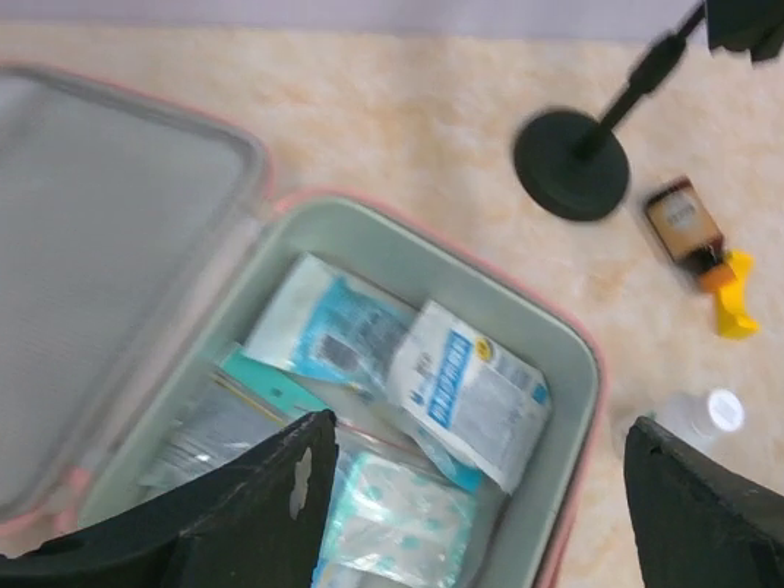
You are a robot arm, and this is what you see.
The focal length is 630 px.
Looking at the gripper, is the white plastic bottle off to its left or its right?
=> right
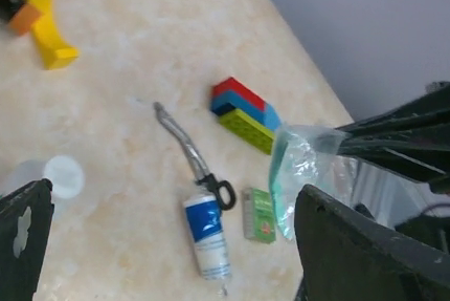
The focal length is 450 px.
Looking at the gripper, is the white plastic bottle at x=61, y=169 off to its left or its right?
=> left
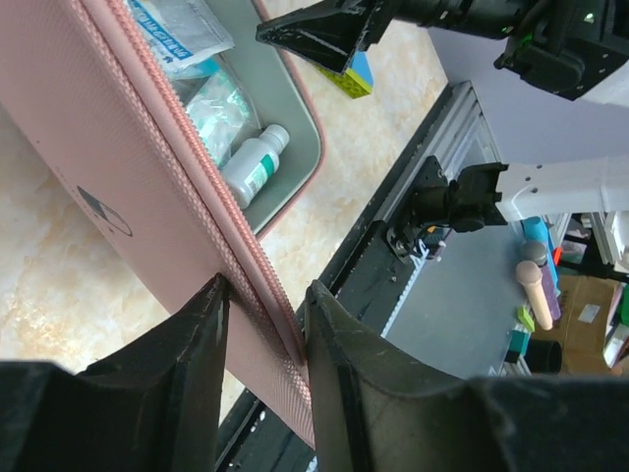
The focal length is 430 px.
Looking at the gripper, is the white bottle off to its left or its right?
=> left
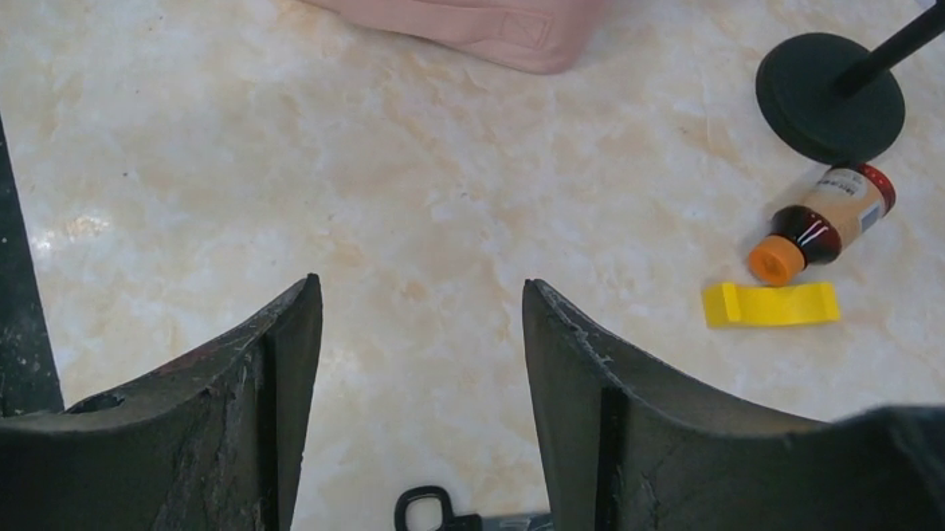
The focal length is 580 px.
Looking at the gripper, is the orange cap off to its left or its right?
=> right
